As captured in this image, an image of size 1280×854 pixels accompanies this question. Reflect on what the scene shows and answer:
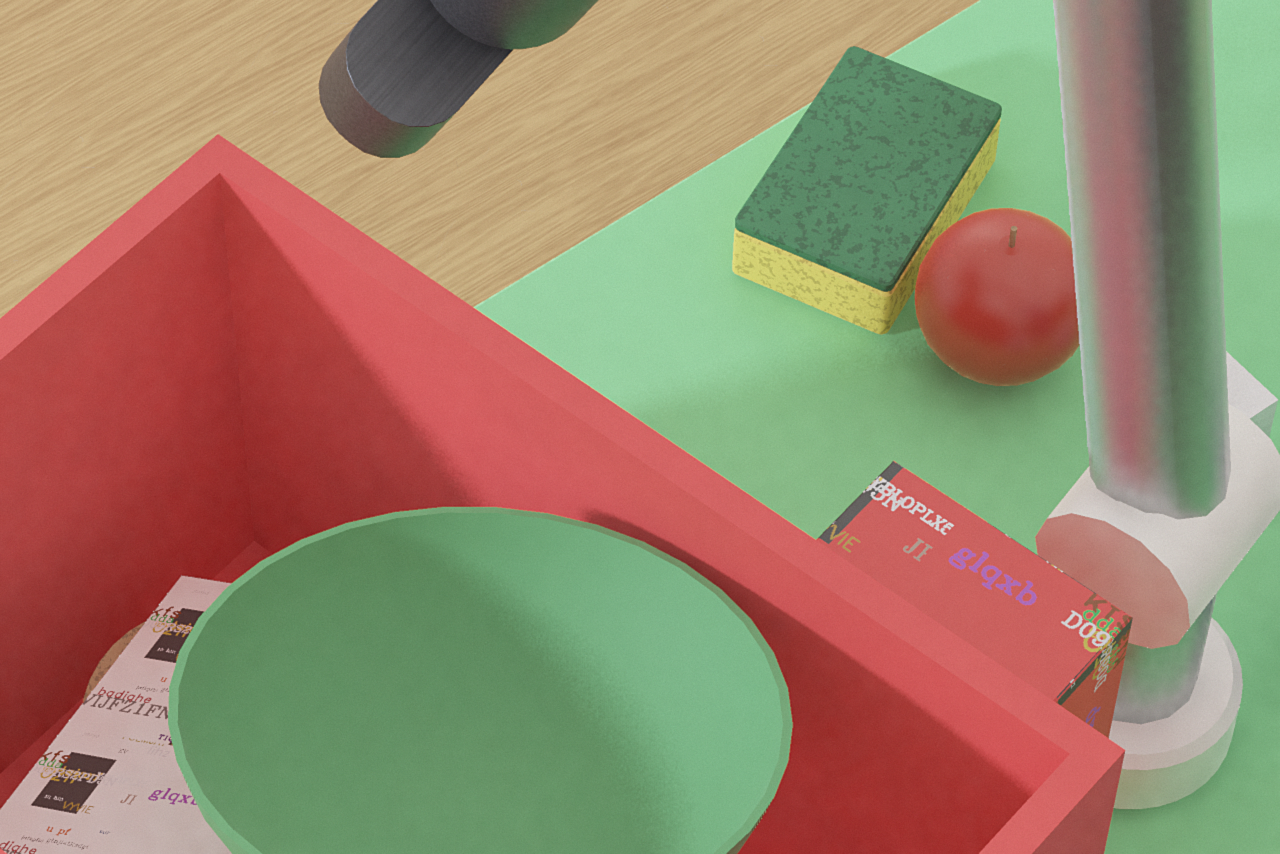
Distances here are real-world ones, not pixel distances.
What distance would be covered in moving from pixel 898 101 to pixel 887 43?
2.929 ft

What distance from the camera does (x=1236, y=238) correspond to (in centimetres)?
172.0

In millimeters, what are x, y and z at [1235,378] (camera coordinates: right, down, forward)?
(227, -19, 1638)

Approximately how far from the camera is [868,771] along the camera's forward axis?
1410 mm

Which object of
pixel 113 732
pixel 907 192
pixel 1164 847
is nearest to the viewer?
pixel 113 732

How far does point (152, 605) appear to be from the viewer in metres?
1.58

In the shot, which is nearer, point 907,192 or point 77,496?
point 77,496

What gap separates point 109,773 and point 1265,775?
0.43 metres

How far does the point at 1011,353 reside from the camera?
163.4cm

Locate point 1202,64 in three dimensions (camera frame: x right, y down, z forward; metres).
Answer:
(0.171, -0.110, 1.304)

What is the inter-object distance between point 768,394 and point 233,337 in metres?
0.25

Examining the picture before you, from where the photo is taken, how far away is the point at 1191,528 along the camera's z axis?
56.86 inches

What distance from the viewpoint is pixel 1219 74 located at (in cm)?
177.2

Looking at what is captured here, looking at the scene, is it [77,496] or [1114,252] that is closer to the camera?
[1114,252]

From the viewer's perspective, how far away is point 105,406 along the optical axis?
4.824 ft

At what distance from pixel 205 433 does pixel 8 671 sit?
0.11 m

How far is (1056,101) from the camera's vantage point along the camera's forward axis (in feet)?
5.78
